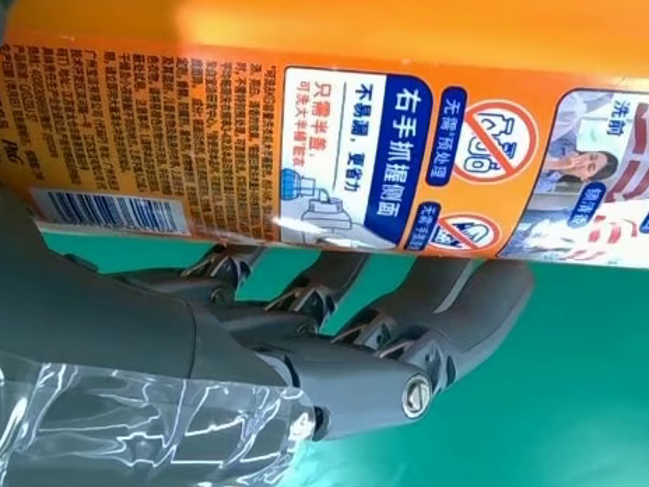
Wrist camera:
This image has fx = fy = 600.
[request] Report the depth value at the bottle at pixel <495, 48>. (in centimetres) No need to be exact.
[reply] The photo places the bottle at pixel <495, 48> at a depth of 13 centimeters.
[request] How far is the point at <645, 51> away from the bottle at pixel <495, 48> (centimetres)? No need to be exact.
[reply] Straight-line distance, the point at <645, 51> to the bottle at pixel <495, 48>: 3 centimeters.
[request] camera to the point at <162, 2> distance pls
(in centimetres) No need to be exact.
[reply] The distance from the camera to the point at <162, 2> is 13 centimeters.
[request] Tell me how far it is between the point at <162, 2> and the point at <329, 10>. (in centimetres) No need to be exact.
[reply] The distance separating the point at <162, 2> and the point at <329, 10> is roughly 4 centimeters.
